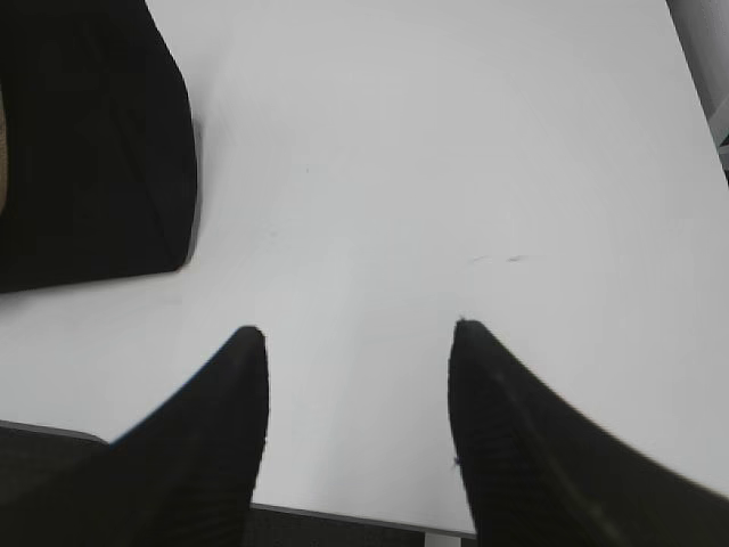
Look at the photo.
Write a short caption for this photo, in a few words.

Gripper above a mostly bare white tabletop

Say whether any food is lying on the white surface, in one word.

No

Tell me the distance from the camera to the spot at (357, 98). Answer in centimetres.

Along the camera's viewing axis, the spot at (357, 98) is 47 cm out.

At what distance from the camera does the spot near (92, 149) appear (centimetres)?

The distance from the camera to the spot near (92, 149) is 28 cm.

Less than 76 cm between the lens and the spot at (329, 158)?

yes

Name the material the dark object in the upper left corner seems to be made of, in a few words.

Black fabric

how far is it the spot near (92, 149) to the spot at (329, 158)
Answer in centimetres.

The actual distance between the spot near (92, 149) and the spot at (329, 158) is close to 19 cm.

